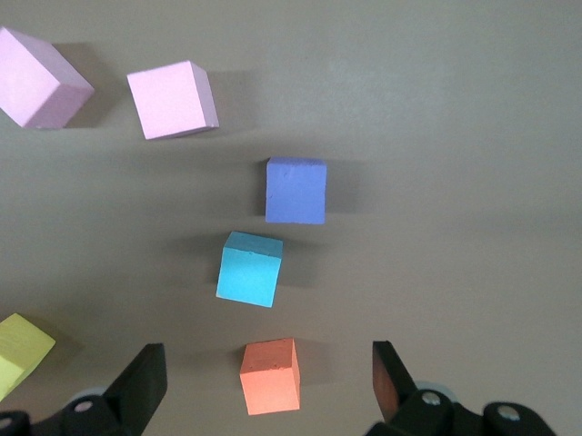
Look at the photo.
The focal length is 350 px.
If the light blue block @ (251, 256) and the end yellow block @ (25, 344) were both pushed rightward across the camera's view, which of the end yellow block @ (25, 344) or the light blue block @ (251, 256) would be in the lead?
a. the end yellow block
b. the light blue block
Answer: b
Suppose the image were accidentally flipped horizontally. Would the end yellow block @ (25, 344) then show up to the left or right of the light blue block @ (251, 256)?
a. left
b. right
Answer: b
